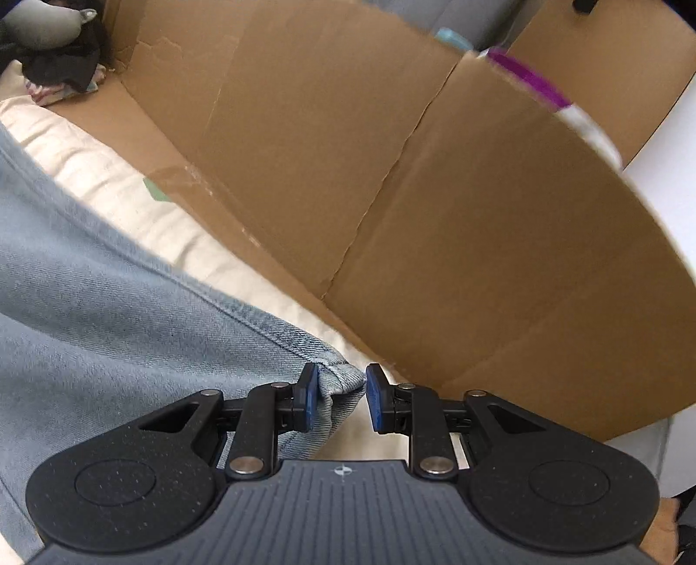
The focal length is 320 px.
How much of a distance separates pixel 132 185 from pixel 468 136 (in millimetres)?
249

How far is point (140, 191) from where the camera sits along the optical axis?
217mm

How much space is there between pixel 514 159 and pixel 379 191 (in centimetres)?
8.6

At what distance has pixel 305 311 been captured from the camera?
0.225 meters

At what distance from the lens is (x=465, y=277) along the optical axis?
6.63 inches

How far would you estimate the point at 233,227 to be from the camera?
0.862 feet

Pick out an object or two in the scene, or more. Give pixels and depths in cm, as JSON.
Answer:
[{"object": "cream sheet", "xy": [130, 191], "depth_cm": 21.2}]

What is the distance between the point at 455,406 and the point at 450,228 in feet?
0.343

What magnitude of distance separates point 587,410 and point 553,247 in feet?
0.336

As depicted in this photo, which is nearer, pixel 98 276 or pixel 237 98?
pixel 98 276

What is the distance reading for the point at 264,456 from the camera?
60 mm

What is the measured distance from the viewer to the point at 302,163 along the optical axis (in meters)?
0.217

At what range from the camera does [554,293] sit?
137 mm

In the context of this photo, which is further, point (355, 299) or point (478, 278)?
point (355, 299)

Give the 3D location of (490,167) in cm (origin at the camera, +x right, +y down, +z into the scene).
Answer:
(6.8, -6.0, 13.3)

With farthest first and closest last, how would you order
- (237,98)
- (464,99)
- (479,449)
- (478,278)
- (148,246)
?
1. (237,98)
2. (148,246)
3. (478,278)
4. (464,99)
5. (479,449)

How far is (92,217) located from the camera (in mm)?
150

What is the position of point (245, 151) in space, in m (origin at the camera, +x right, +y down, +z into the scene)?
(-0.083, -0.121, 0.245)
